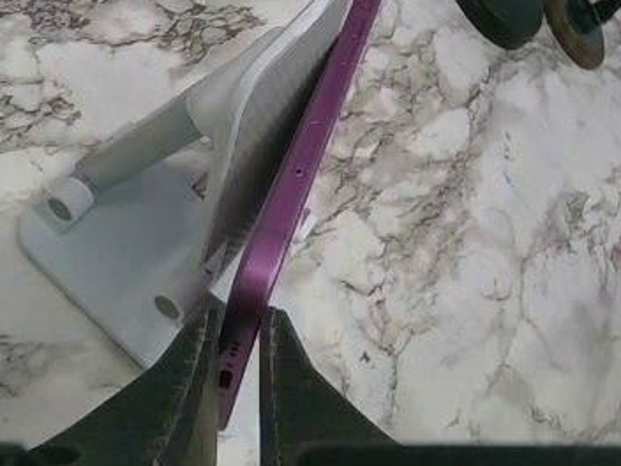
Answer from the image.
Input: Gust hitting the phone stand at (124, 237) on its centre-facing side: would it move right or left in the photo?
(A) left
(B) right
Output: A
Input: Suppose a toy car drives from the round stand at (501, 4) straight to the photo's left side. Does it have to cross the middle of the photo?
(A) yes
(B) no
Output: A
